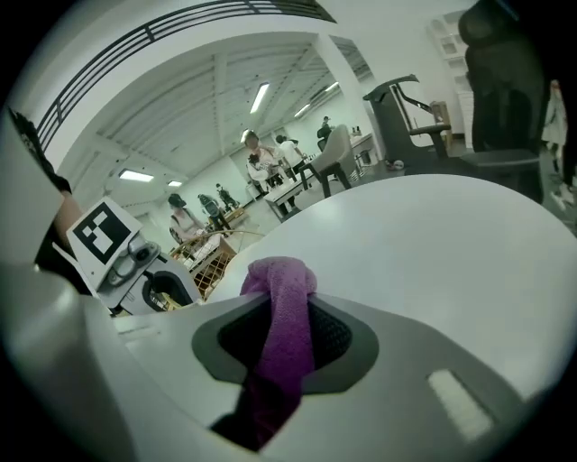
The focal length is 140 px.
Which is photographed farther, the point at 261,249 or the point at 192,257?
the point at 192,257

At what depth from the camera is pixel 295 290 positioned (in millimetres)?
85

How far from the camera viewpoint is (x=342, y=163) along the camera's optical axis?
2.160ft

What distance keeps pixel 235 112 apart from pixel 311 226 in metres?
4.360

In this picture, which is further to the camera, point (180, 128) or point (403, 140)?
point (180, 128)

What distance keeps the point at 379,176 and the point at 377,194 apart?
1904 mm

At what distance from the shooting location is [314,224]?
0.234 m

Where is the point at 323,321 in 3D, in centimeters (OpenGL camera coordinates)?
(2.1, -5.8, -7.2)

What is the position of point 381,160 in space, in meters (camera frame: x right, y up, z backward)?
(1.550, 1.107, -1.882)

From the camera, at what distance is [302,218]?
270 millimetres

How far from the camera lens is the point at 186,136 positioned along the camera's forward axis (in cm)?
249.7

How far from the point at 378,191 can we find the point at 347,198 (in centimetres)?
5.5

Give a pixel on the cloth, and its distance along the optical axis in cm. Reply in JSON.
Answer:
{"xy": [287, 316], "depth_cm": 7.6}

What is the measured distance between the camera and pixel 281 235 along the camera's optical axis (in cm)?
26.4

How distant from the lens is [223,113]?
8.067ft

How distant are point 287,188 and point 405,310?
1.428m

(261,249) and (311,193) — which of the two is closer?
(261,249)

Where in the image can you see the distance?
(261, 162)

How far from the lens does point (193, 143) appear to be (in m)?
3.057
